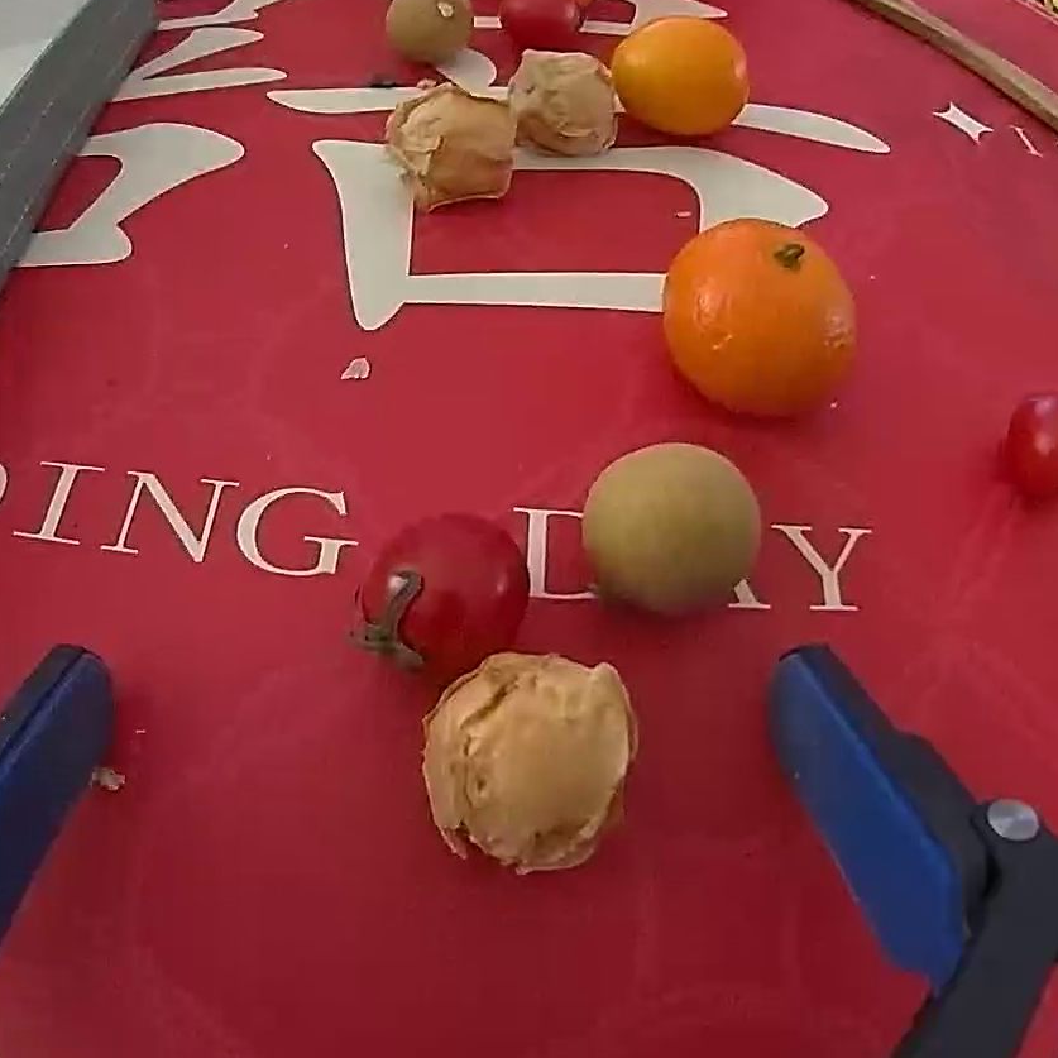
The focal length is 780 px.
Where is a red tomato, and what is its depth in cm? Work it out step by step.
Location: (445, 593)
Opposite edges: (377, 631), (521, 552)
Apparent span = sqrt((521 - 377)^2 + (631 - 552)^2) = 164 px
Real span ≈ 2.3 cm
Depth = focal length * real span / apparent span = 780 * 2.3 / 164 = 10.9 cm
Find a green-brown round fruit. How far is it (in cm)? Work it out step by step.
Location: (669, 527)
Opposite edges: (671, 443), (671, 614)
Apparent span = 614 - 443 = 171 px
Real span ≈ 2.5 cm
Depth = focal length * real span / apparent span = 780 * 2.5 / 171 = 11.4 cm
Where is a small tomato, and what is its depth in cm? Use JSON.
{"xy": [1052, 448], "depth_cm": 11.9}
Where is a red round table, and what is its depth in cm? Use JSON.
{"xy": [268, 963], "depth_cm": 8.9}
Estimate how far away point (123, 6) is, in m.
0.201
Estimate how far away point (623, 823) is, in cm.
10.1
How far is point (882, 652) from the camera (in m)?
0.113
